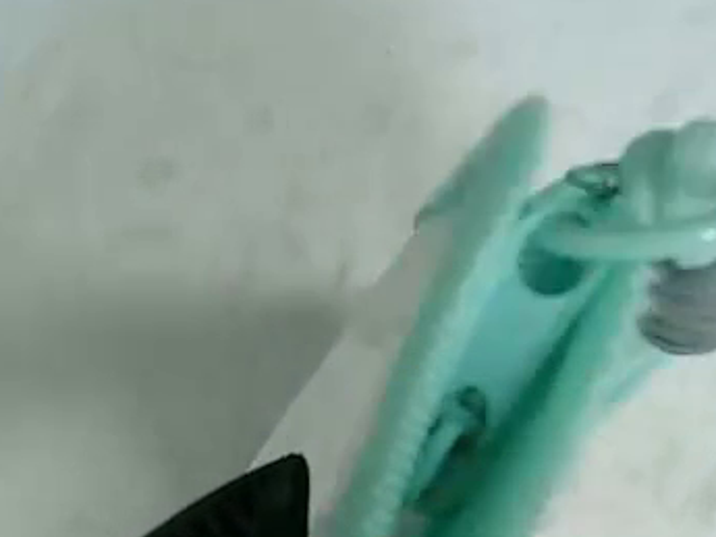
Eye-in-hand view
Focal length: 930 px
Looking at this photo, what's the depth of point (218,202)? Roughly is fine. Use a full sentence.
The camera sees point (218,202) at a depth of 0.30 meters.
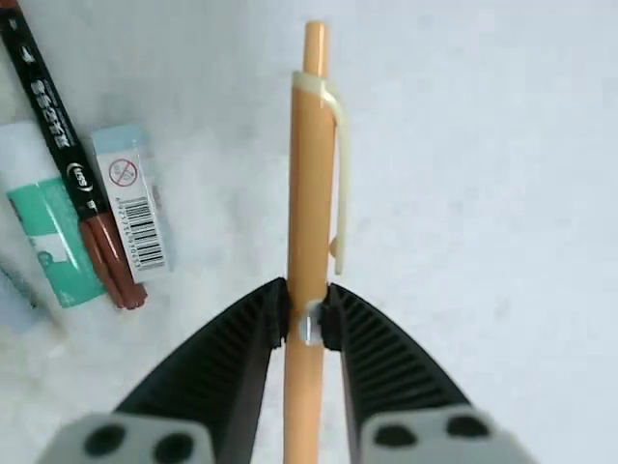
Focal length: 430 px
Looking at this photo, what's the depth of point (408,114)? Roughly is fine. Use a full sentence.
The camera sees point (408,114) at a depth of 0.22 meters.
